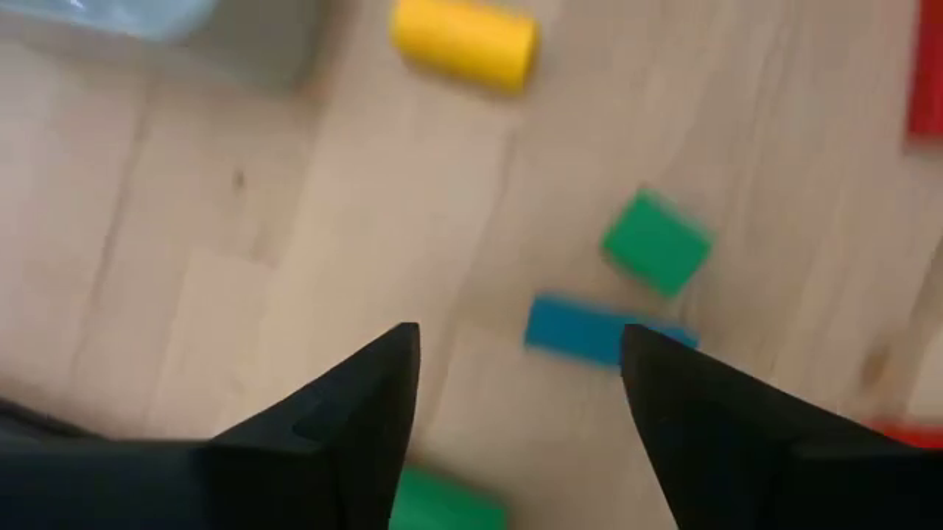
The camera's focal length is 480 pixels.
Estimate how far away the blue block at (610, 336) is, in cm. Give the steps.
Actual size ≈ 2.3 cm
Endpoints: (604, 363), (617, 312)
Apparent size = √((617 - 604)² + (363 - 312)²) = 53 px
Distance = focal length · actual size / apparent size = 480 · 2.3 / 53 = 20.8 cm
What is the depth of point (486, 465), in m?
0.227
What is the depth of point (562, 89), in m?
0.217
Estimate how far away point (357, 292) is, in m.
0.229
